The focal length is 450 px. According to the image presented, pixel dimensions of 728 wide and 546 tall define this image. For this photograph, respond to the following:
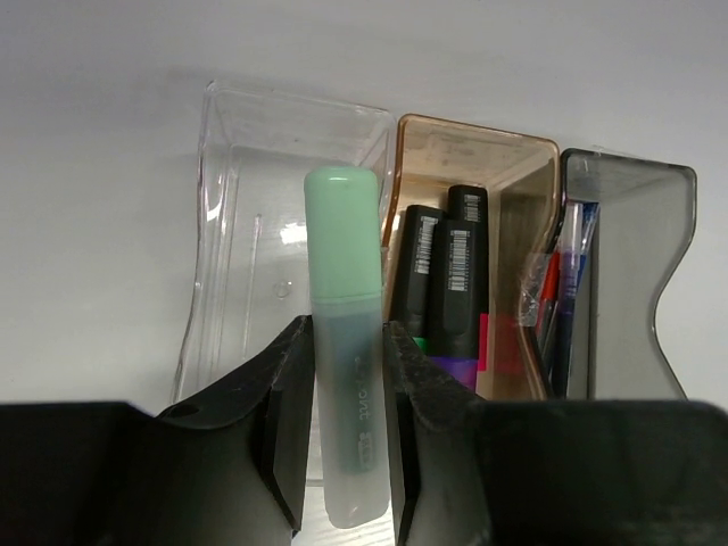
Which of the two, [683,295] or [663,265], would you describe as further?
[683,295]

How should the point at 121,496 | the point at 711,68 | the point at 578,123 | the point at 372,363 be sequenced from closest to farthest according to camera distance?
1. the point at 121,496
2. the point at 372,363
3. the point at 578,123
4. the point at 711,68

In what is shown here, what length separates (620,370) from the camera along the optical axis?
10.38 inches

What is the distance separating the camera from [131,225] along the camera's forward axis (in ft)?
0.73

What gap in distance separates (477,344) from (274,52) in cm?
19.1

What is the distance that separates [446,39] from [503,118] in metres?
0.06

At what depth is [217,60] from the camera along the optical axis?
23.6cm

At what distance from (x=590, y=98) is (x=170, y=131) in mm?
258

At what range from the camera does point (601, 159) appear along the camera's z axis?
0.691ft

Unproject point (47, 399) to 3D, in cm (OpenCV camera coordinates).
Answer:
(-15.3, 5.7, 21.0)

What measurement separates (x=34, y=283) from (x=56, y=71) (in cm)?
10.6

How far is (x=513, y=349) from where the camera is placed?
231mm

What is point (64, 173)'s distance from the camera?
21.7 centimetres

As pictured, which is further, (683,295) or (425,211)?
(683,295)

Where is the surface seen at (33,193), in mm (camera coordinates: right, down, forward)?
(-162, -42, 214)

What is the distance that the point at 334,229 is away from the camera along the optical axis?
0.419 feet

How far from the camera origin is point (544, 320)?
9.96 inches
